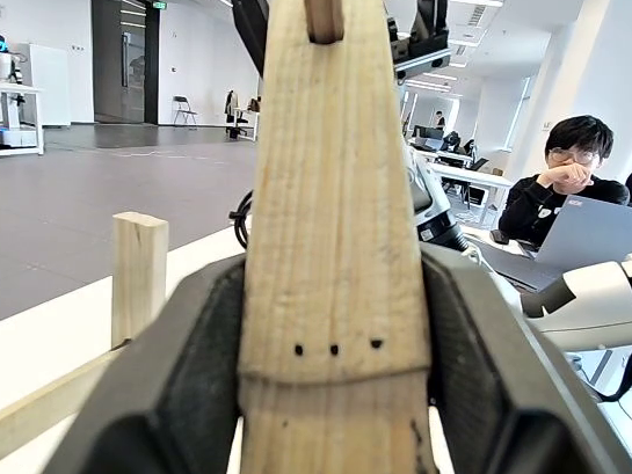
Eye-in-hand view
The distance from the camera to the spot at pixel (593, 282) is 31.7 cm.
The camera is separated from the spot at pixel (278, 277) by 7.8 cm.
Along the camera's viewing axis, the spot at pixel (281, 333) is 7.4 cm out.
